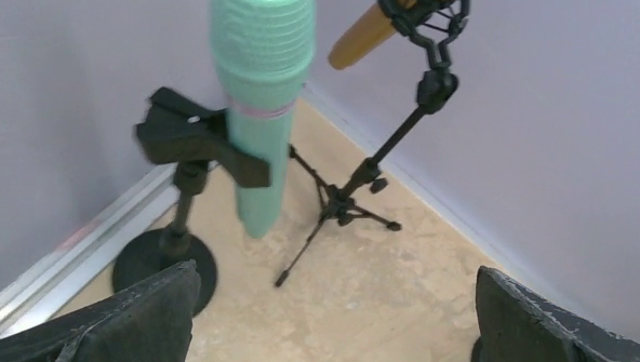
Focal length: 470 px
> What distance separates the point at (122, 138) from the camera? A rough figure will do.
50 centimetres
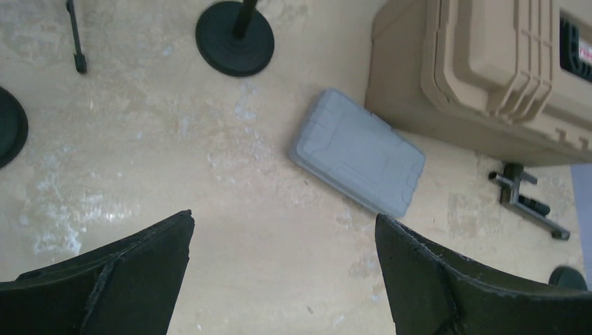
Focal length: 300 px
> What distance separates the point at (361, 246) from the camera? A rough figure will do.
46 centimetres
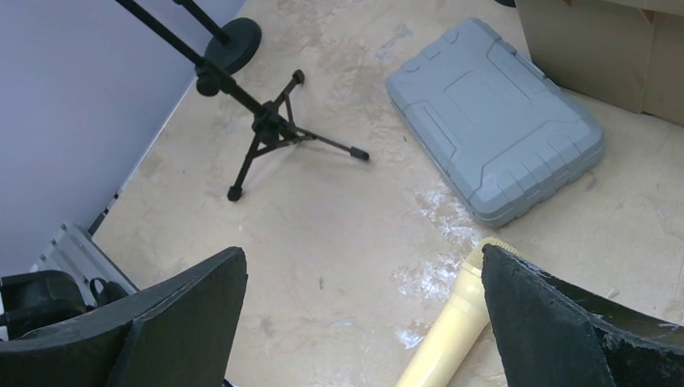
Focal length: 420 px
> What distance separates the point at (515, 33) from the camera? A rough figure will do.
44 centimetres
